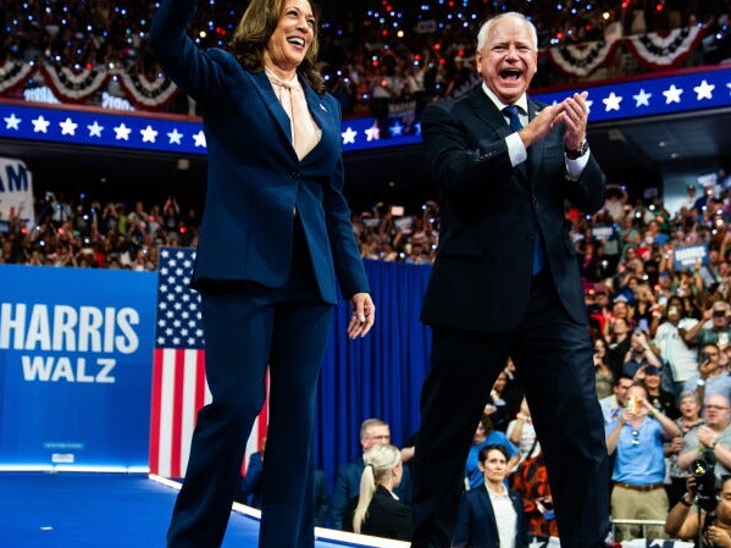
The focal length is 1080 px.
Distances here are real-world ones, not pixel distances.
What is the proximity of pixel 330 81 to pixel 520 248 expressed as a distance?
15721mm

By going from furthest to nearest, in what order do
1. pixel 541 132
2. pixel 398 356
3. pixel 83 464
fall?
pixel 83 464
pixel 398 356
pixel 541 132

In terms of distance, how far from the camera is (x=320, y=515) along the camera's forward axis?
6971 millimetres

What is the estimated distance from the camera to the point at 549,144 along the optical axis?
108 inches

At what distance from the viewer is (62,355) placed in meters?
10.4

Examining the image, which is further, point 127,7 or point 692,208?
point 127,7

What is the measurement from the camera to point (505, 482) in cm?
716

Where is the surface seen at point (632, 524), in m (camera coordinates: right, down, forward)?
(1.52, 1.43, 6.19)

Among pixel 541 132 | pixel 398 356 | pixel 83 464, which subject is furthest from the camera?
pixel 83 464

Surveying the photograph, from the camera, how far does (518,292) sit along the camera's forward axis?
2593 mm

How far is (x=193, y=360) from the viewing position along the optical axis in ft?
32.0

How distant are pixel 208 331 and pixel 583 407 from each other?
2.94 ft

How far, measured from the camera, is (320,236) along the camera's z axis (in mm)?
2455

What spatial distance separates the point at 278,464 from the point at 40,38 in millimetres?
16448

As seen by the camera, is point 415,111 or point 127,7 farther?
point 127,7

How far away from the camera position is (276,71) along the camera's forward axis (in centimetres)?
250

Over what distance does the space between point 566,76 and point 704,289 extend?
18.9ft

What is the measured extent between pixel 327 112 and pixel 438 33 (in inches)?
615

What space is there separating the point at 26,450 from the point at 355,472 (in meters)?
4.56

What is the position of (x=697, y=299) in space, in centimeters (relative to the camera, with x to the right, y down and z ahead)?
(293, 23, 949)

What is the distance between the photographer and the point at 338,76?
1761 centimetres

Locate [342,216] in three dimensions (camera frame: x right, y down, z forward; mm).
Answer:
(-56, -138, 2597)

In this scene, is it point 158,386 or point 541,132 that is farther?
point 158,386
